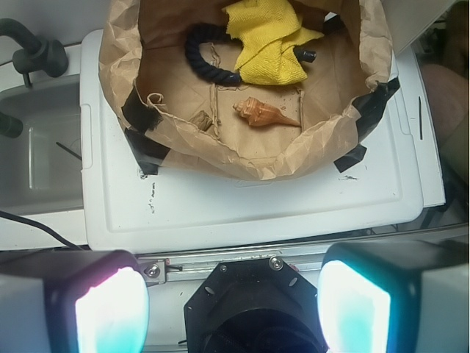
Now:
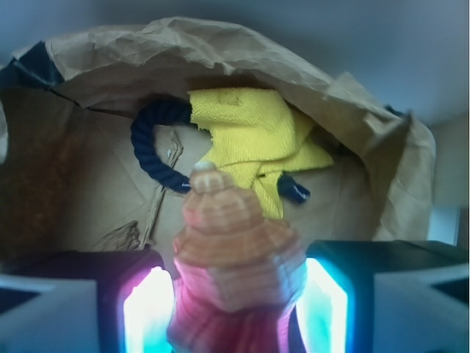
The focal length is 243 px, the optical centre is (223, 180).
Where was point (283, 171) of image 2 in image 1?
[295, 45]
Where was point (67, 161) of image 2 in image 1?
[139, 87]
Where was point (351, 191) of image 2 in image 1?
[340, 53]
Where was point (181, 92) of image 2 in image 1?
[211, 17]
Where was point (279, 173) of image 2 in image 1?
[293, 46]
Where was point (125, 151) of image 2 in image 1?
[181, 69]
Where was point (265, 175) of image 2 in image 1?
[285, 51]
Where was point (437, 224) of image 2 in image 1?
[401, 64]
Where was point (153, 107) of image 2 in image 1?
[196, 30]
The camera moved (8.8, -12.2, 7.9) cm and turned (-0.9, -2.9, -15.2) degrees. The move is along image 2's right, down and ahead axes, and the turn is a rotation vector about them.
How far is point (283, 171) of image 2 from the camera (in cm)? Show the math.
Same point in image 1: (295, 45)
Lens distortion: small
Without the rotation = (295, 45) rotated by (0.9, 2.9, 15.2) degrees = (344, 63)
Disparity in y = 63 - 171 = -108 px
Pixels from centre = 63 - 180 = -117 px
Depth = (focal length * move down - pixels from centre * move ahead) / disparity = (243 * (-12.2) - (-117) * 7.9) / (-108) = (-2964.6 - (-924.3)) / (-108) = -2040.3 / (-108) = 18.9 cm
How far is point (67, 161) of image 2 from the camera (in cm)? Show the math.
Same point in image 1: (139, 87)
Lens distortion: small
Without the rotation = (139, 87) rotated by (0.9, 2.9, 15.2) degrees = (179, 67)
Disparity in x = 179 - 67 = 112 px
Pixels from centre = 179 - 223 = -44 px
Depth = (focal length * move right - pixels from centre * move ahead) / disparity = (243 * 8.8 - (-44) * 7.9) / 112 = (2138.4 - (-347.6)) / 112 = 2486 / 112 = 22.2 cm
